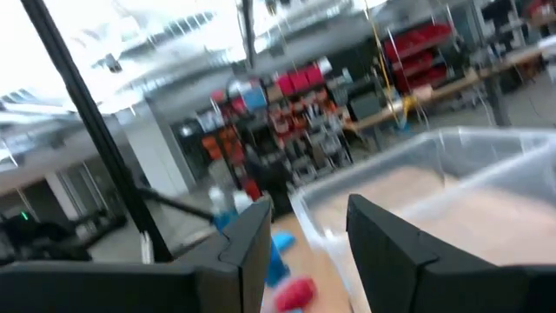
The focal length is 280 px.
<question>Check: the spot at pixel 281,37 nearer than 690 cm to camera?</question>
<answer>yep</answer>
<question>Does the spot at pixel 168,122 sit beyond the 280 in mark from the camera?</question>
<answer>nope</answer>
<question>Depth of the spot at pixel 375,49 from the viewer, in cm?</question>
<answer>464.4</answer>
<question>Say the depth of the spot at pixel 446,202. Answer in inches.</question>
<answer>9.2</answer>
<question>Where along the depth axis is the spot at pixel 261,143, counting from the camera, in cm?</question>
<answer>62.3</answer>
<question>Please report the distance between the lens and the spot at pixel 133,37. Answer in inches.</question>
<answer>150.4</answer>
